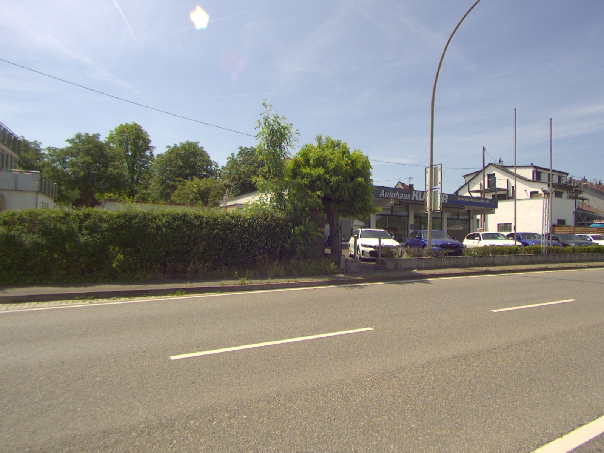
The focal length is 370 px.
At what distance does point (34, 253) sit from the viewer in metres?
8.89

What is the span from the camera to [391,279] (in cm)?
1095

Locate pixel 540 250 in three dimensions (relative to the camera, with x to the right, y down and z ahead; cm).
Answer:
(1151, 113, 1782)

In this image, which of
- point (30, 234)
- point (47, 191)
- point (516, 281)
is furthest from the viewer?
point (47, 191)

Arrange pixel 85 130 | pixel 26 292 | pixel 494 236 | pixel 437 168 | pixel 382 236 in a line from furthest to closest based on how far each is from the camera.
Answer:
pixel 85 130, pixel 494 236, pixel 382 236, pixel 437 168, pixel 26 292

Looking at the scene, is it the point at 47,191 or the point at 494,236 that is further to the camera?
the point at 47,191

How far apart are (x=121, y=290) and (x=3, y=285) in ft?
8.28

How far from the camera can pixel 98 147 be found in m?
39.3

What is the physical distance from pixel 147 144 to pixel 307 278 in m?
54.8

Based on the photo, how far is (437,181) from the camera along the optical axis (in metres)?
14.6

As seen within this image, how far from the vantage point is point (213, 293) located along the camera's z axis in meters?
8.46

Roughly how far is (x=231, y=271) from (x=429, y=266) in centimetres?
762

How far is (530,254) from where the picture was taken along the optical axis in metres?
17.5

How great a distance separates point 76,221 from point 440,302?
894 cm

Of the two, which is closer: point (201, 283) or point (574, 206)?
point (201, 283)

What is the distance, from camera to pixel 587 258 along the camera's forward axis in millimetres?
19243

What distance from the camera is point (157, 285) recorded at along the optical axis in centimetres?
850

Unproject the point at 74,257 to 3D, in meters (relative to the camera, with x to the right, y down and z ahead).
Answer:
(-5.63, 0.74, 9.27)

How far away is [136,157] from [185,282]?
2187 inches

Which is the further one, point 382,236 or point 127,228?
point 382,236

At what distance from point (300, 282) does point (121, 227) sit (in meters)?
4.70

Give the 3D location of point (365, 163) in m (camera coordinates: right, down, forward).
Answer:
(2.14, -2.03, 12.44)

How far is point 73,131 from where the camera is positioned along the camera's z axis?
39691 mm
